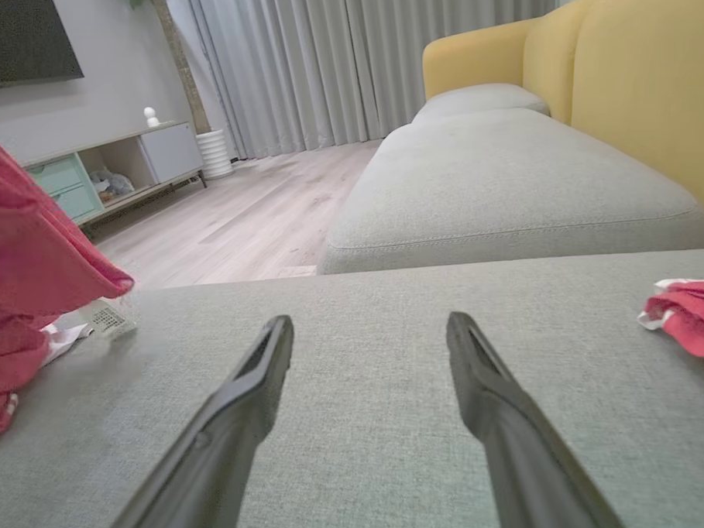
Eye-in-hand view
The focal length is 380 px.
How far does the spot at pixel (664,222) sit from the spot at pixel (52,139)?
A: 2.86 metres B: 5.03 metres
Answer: A
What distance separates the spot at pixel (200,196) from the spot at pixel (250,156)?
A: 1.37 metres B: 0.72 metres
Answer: A
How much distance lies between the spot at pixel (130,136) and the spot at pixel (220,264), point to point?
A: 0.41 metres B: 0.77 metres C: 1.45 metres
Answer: C
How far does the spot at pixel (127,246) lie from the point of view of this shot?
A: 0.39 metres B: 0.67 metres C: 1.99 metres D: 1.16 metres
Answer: C
